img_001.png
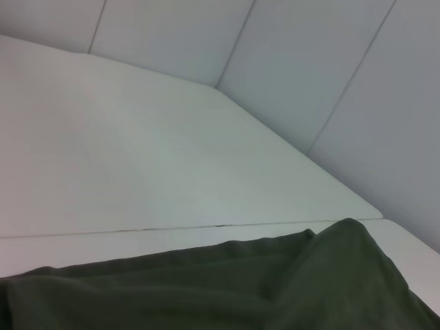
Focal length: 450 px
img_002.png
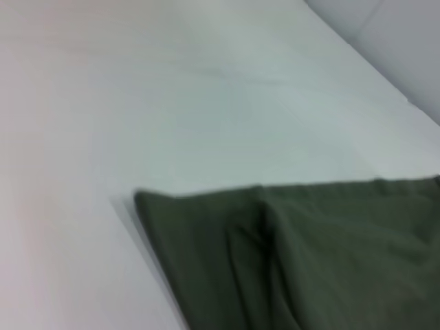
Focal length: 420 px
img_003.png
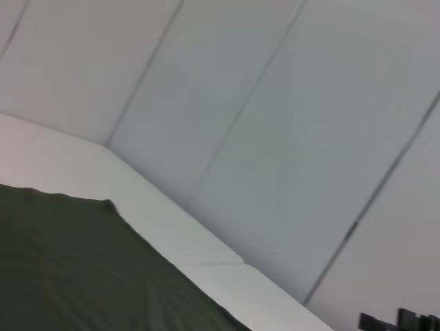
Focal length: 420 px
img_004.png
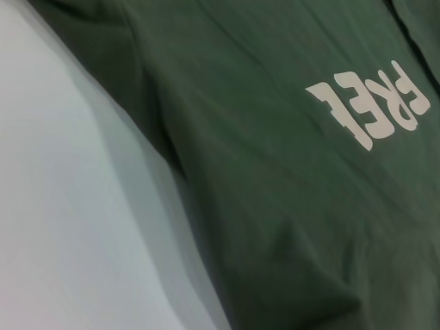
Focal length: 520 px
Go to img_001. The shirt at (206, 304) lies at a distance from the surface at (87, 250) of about 5 inches.
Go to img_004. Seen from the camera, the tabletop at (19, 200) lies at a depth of 7 inches.
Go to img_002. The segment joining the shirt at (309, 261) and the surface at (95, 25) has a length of 13 inches.
